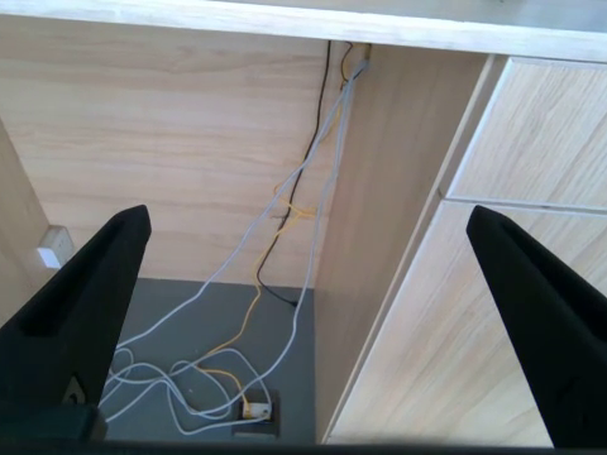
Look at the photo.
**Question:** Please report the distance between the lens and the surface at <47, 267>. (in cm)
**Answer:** 110.3 centimeters

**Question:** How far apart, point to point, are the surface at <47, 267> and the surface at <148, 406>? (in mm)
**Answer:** 455 millimeters

